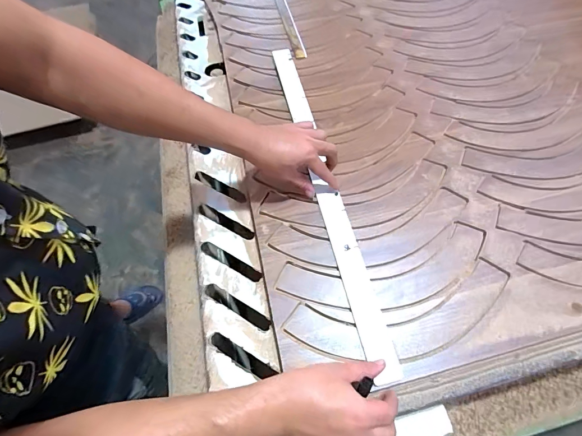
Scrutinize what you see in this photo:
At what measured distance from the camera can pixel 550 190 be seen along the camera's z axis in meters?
0.577

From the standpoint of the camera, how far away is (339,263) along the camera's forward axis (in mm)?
534

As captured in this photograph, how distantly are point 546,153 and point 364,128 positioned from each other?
0.357m

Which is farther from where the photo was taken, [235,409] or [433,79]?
[433,79]

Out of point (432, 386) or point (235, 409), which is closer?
point (235, 409)

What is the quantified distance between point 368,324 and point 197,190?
15.96 inches

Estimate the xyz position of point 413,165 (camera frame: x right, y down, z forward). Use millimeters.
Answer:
(236, -101, 624)

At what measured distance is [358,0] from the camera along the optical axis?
0.921m

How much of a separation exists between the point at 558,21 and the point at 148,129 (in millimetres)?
1043

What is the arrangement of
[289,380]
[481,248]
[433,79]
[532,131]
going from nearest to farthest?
[289,380] → [481,248] → [532,131] → [433,79]

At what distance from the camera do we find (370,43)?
32.28 inches

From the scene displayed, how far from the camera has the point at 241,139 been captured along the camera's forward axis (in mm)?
496

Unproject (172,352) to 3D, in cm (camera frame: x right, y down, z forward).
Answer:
(-21.5, 24.7, 62.6)

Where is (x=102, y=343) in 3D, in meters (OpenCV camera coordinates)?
(-0.307, 0.206, 0.569)

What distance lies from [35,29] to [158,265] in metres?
1.311

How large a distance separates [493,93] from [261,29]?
0.586 metres

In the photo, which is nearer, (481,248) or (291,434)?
(291,434)

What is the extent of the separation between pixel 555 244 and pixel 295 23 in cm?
78.4

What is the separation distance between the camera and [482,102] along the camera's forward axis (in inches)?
27.41

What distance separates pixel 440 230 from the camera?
0.552 meters

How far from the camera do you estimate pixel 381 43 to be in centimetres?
81.3

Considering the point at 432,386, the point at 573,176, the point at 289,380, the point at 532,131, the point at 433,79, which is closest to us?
the point at 289,380

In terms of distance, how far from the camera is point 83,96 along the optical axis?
1.315 feet
